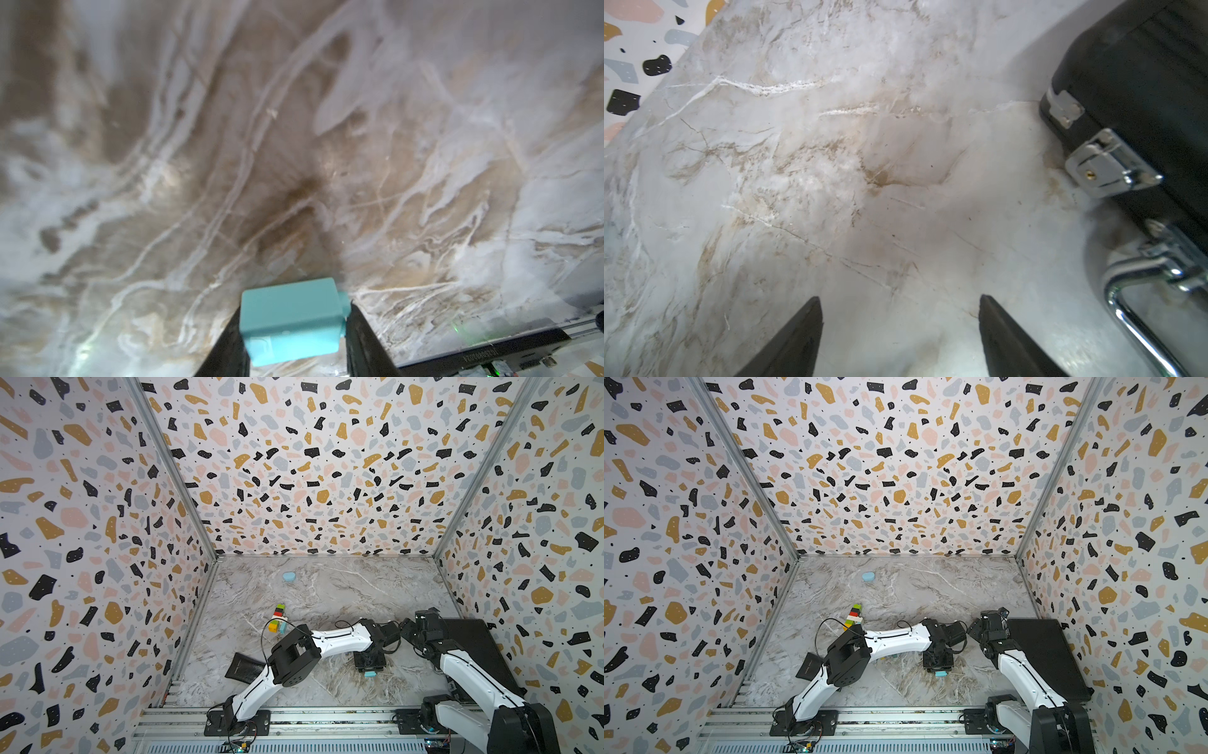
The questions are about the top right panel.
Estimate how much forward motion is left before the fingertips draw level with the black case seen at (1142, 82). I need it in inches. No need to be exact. 1
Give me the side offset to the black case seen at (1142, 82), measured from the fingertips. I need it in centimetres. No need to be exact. 9 to the right
